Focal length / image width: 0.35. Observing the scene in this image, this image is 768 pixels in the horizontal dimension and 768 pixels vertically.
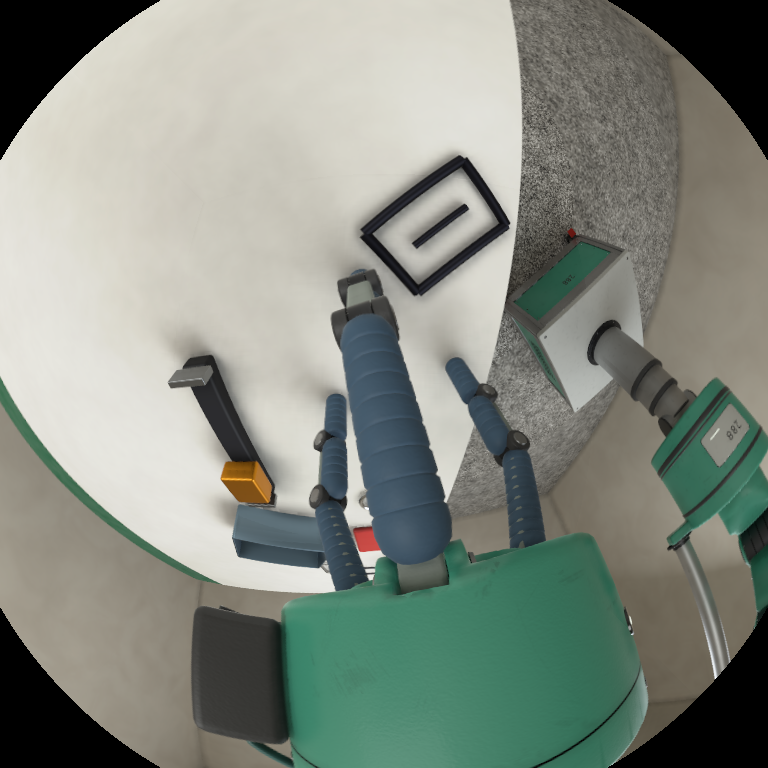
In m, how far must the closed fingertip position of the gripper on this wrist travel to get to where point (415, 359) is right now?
0.025

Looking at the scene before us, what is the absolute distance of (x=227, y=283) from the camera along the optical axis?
0.137 metres

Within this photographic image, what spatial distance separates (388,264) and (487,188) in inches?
2.95

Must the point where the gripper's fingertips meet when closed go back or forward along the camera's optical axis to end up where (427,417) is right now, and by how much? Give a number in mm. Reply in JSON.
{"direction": "forward", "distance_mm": 52}

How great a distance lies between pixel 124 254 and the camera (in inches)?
4.11

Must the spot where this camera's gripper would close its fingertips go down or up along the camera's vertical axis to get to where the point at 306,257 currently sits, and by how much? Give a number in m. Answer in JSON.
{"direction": "up", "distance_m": 0.057}

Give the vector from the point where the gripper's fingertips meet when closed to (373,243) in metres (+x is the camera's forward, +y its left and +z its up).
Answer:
(-0.044, 0.008, 0.061)

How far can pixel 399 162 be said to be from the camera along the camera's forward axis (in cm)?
10.9

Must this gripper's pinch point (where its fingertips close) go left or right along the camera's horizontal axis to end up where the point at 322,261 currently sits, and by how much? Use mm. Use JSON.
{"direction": "left", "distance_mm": 37}

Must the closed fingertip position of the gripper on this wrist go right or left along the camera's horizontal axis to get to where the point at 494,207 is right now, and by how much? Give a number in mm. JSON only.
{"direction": "right", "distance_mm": 62}

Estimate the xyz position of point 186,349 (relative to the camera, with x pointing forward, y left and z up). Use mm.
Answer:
(158, 144, 25)

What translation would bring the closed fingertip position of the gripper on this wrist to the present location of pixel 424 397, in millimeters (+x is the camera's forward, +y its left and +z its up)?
(37, -30, -26)

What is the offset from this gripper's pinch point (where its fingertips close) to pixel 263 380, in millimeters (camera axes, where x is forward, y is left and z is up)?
(8, 91, -13)

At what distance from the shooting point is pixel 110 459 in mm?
222

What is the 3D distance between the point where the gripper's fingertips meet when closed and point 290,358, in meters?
0.067

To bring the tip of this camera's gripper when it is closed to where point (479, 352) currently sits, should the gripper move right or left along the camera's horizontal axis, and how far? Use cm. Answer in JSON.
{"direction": "right", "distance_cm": 7.0}

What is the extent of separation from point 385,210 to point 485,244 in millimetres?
62

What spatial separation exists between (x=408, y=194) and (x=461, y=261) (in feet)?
0.164

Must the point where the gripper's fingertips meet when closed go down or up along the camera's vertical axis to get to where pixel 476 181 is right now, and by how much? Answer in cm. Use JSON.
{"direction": "up", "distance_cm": 9.7}

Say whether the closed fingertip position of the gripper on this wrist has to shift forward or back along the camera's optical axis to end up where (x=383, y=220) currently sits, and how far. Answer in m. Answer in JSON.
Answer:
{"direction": "back", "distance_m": 0.051}
